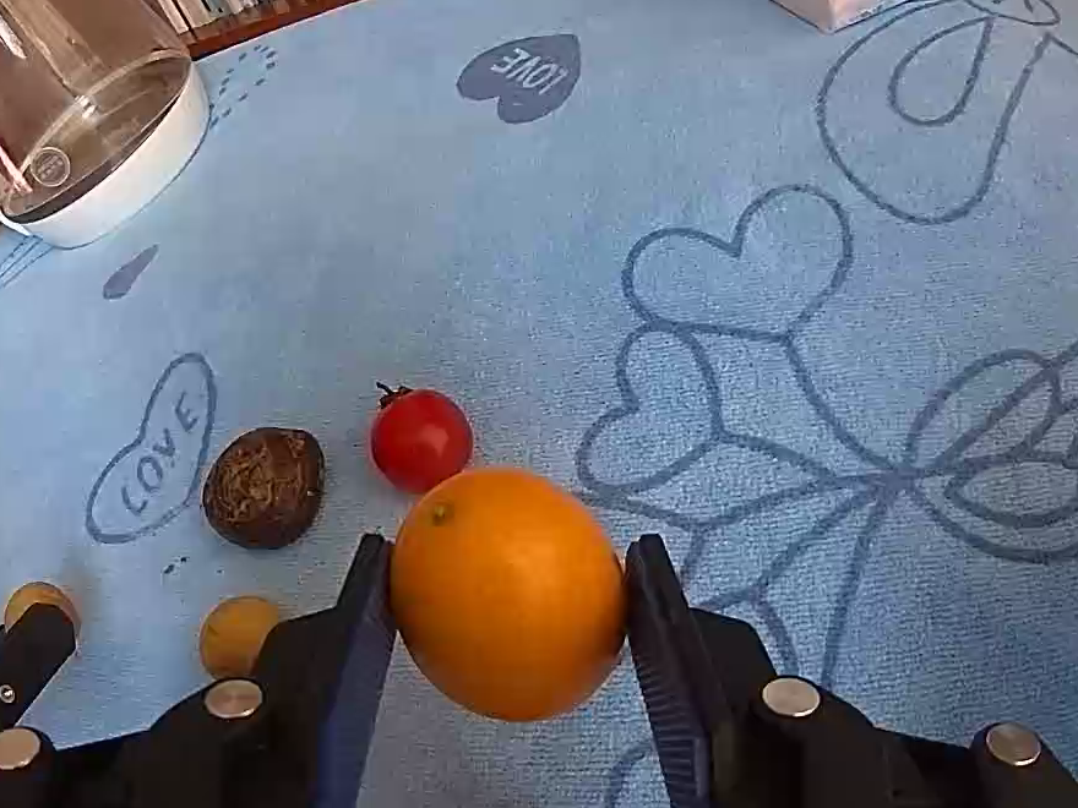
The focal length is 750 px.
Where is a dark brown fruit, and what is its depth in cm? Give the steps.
Pixel: (265, 486)
Edges: (259, 548), (266, 428)
Size in pixels = sqrt((266 - 259)**2 + (548 - 428)**2) = 120 px
True size ~ 3.7 cm
Depth = focal length * true size / size in pixels = 750 * 3.7 / 120 = 23.1 cm
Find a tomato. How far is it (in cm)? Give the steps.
Pixel: (422, 436)
Edges: (370, 436), (472, 446)
Size in pixels = sqrt((472 - 370)**2 + (446 - 436)**2) = 102 px
True size ~ 2.9 cm
Depth = focal length * true size / size in pixels = 750 * 2.9 / 102 = 21.3 cm
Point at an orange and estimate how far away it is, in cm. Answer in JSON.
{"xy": [502, 569], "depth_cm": 10.1}
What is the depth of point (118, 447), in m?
0.272
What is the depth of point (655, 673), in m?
0.092
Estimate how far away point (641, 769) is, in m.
0.153
